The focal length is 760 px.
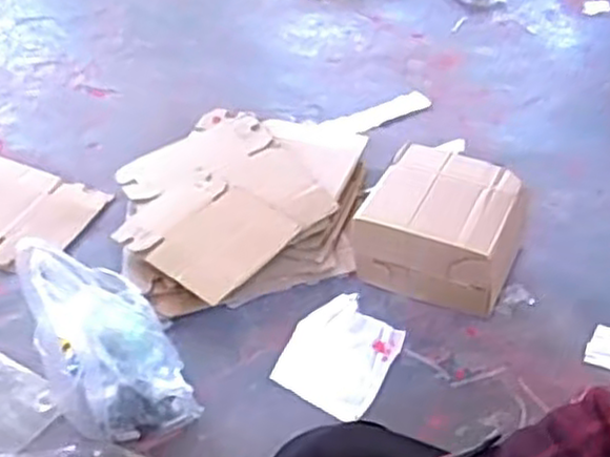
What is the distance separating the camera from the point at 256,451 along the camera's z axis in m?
1.06

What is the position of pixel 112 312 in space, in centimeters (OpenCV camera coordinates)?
(-25.6, 11.4, 105.3)

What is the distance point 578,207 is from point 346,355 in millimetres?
576

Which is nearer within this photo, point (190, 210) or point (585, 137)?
point (190, 210)

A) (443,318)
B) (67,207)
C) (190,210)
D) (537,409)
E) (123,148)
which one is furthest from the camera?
(123,148)

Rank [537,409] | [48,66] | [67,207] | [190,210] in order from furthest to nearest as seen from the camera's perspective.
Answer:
[48,66], [67,207], [190,210], [537,409]

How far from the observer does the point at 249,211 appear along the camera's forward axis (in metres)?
1.35

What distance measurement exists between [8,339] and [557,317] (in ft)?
2.88

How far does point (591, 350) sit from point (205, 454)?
0.60 m

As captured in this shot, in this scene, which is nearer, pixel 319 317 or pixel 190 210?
pixel 319 317

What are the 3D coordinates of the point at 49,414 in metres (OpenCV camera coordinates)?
(-0.356, 0.263, 1.104)

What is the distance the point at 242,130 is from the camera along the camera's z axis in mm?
1549

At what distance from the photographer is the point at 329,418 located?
1092mm

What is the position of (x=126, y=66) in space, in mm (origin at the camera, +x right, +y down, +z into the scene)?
(-421, -385, 1925)

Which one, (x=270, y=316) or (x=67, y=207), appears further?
(x=67, y=207)

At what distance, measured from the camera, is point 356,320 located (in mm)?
1209

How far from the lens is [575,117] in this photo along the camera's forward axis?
1686 mm

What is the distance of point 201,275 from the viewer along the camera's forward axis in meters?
1.27

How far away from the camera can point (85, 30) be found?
2096mm

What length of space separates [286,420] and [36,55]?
1.34 metres

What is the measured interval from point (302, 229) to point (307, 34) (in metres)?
0.91

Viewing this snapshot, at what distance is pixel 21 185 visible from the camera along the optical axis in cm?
154.0

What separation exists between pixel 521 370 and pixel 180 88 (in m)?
1.09
